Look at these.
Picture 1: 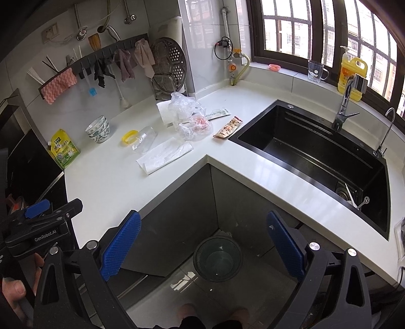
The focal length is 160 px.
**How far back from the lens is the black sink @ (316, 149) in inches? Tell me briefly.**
Around 24.1 inches.

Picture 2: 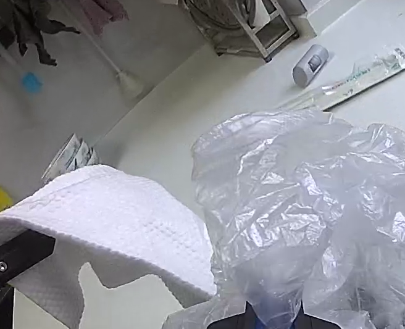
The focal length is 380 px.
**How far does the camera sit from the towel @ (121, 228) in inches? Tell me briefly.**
Around 7.5 inches.

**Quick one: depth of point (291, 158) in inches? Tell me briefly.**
About 5.3 inches.

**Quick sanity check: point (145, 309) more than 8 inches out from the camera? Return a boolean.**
True

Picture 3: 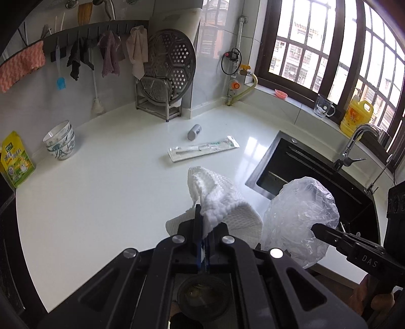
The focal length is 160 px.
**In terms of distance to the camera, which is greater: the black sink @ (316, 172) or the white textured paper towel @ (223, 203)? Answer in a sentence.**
That would be the black sink.

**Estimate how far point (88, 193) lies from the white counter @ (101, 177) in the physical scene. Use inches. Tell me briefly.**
Just about 2.3 inches.

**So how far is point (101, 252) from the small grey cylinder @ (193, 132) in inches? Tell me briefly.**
Best guess: 16.6 inches.

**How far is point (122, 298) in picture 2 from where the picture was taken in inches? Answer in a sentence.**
It's roughly 17.1 inches from the lens.

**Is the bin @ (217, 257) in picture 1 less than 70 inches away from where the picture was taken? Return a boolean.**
True

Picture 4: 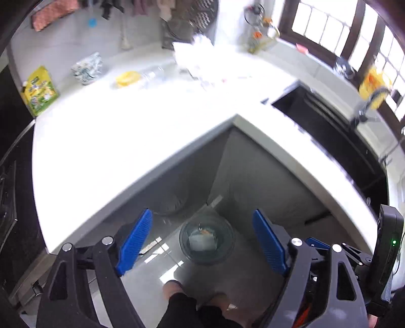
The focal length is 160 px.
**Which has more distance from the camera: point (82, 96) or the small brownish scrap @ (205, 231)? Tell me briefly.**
Farther: the small brownish scrap @ (205, 231)

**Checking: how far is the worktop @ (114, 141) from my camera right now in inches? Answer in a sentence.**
The worktop @ (114, 141) sits about 10.3 inches away.

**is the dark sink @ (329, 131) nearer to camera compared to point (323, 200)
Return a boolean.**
False

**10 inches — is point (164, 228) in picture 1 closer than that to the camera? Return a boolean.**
False

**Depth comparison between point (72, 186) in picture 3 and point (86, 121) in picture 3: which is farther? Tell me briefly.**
Point (86, 121) in picture 3, I'd say.

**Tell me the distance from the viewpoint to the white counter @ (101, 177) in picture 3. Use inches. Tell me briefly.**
13.6 inches.

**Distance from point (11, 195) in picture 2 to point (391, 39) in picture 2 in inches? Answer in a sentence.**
I'd say 30.9 inches.

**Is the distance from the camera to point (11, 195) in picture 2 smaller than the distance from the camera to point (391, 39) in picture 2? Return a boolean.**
False

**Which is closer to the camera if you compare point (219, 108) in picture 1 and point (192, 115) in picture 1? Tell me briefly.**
Point (192, 115) in picture 1, by the look of it.

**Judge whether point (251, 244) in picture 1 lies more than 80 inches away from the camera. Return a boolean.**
False

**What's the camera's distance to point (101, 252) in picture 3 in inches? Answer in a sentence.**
The camera is 8.6 inches from point (101, 252) in picture 3.

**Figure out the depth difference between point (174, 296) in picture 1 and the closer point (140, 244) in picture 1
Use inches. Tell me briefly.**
Around 13.1 inches deeper.

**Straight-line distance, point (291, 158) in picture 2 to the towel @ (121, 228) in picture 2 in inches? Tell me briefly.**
Roughly 3.9 inches in a straight line.

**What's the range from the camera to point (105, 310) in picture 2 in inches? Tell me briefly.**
17.3 inches.

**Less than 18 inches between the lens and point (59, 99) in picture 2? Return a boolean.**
False

